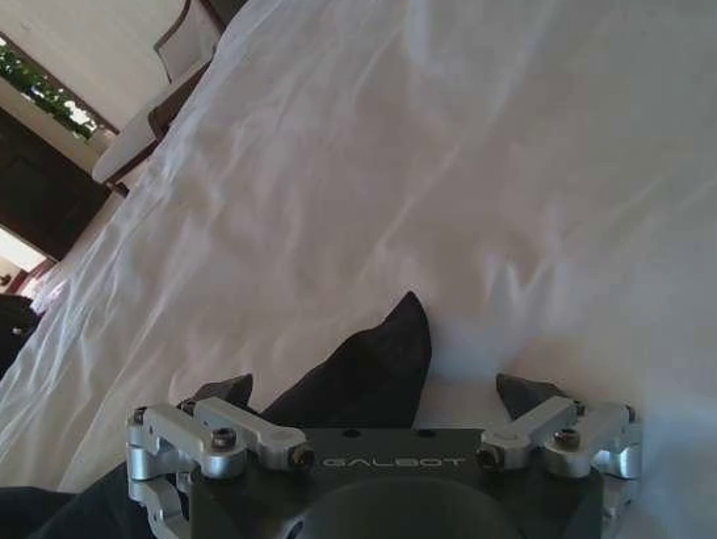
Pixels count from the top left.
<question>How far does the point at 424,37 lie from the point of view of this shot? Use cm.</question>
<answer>43.0</answer>
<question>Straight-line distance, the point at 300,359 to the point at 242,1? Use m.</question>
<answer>3.049</answer>
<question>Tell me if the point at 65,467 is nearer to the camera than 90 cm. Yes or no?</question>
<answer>yes</answer>
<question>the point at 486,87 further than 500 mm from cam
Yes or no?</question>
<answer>no</answer>
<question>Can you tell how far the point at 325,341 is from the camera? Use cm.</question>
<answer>28.3</answer>
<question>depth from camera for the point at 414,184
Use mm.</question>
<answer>329</answer>
